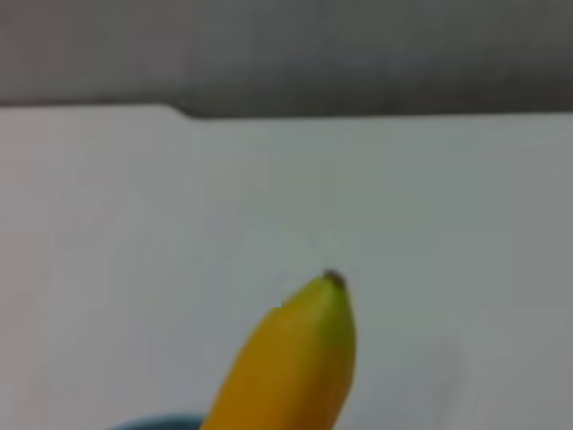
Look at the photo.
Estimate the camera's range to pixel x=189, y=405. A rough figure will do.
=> 364mm
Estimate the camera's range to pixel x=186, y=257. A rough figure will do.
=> 452mm
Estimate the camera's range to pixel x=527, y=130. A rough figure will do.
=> 455mm
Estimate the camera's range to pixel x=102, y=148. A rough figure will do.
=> 585mm
